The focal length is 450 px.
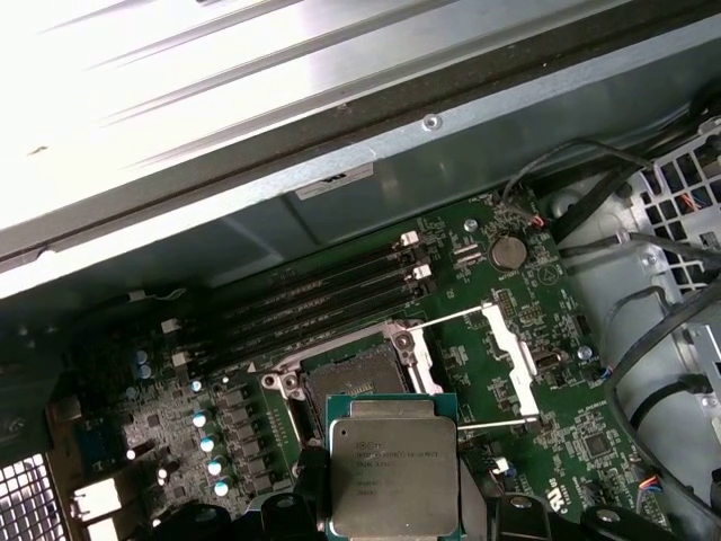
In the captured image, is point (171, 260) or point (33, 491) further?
point (33, 491)

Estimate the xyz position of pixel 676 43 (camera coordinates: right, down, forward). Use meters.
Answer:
(0.089, -0.066, 0.124)

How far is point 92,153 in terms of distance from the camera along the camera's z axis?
0.304m

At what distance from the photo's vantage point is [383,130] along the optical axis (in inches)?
4.90

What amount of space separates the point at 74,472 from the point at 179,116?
9.04 inches

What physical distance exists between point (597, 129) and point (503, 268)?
0.089 metres

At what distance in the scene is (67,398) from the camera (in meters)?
0.246

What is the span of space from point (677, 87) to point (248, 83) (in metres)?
0.251

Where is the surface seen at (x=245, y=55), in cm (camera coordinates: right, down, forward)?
(-8.0, -15.4, 30.7)

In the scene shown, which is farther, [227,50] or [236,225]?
[227,50]

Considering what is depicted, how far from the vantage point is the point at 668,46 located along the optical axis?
4.89 inches

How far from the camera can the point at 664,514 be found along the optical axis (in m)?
0.254

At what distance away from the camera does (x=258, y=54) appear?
0.307 metres

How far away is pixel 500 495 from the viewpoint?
11.0cm

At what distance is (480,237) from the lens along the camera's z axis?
0.892 feet

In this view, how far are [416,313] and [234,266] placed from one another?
10.9 centimetres

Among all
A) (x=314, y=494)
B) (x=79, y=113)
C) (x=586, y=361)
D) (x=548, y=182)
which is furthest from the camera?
(x=79, y=113)

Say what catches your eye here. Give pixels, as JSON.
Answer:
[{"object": "cpu cover", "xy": [513, 358]}]
